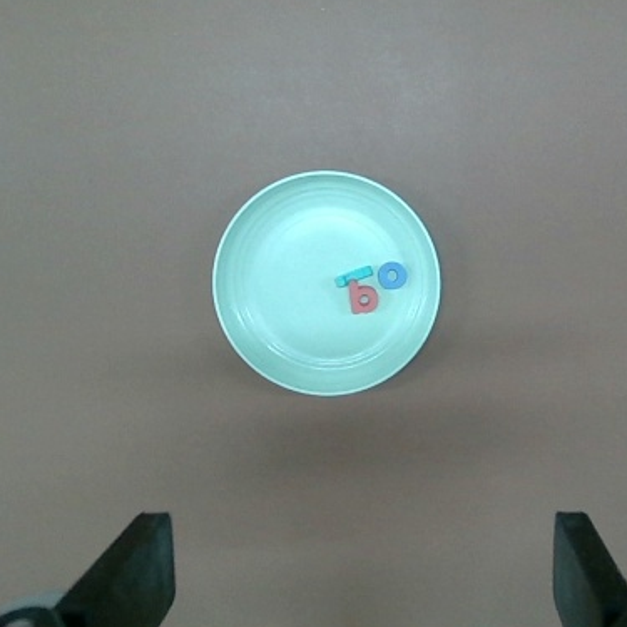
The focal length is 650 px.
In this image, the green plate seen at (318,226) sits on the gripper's left.
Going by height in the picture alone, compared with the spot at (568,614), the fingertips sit higher.
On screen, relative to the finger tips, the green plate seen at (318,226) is higher.
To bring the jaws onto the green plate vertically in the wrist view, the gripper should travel 8 cm up.
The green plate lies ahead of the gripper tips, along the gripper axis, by 42 cm.
